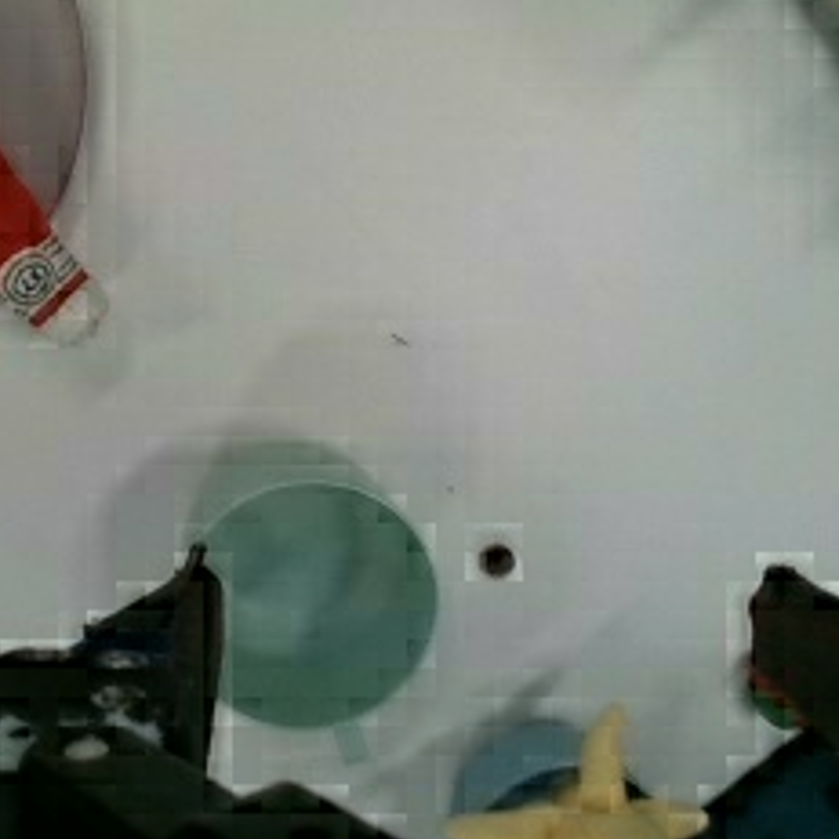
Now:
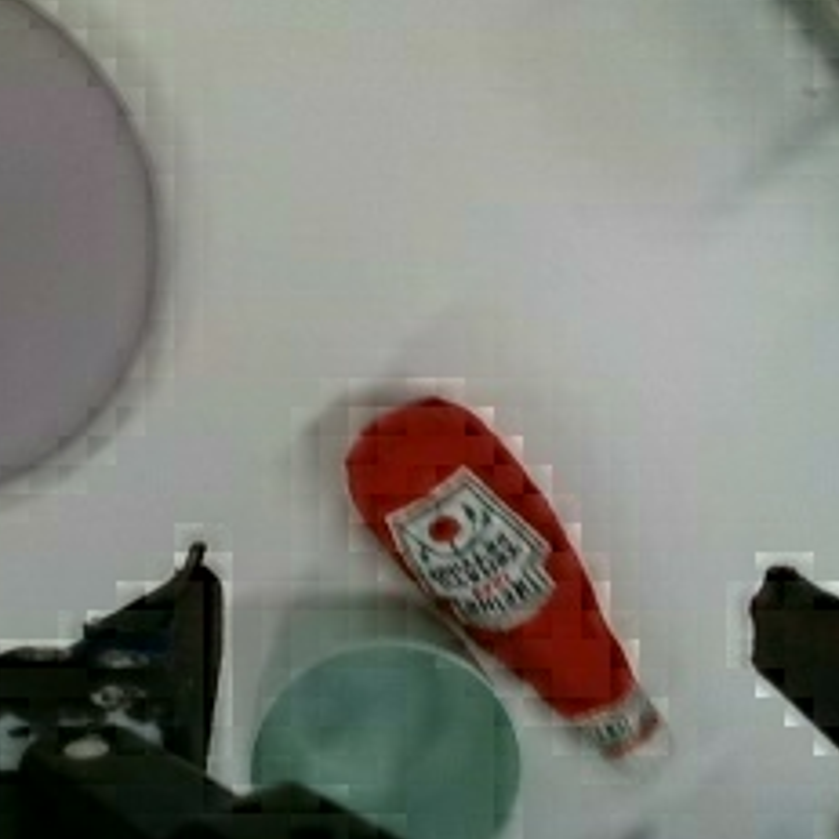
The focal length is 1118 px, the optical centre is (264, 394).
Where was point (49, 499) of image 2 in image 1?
hidden
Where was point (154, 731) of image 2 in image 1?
on the gripper
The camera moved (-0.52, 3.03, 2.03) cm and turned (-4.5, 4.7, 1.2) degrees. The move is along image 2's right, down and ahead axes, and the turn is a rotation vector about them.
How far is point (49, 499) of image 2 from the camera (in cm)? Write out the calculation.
Match in image 1: hidden, so can't triangulate
Depth ≈ 51.5 cm
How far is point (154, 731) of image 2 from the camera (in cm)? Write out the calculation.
Match in image 1: it moves with the camera, so can't triangulate
Depth ≈ 10.9 cm
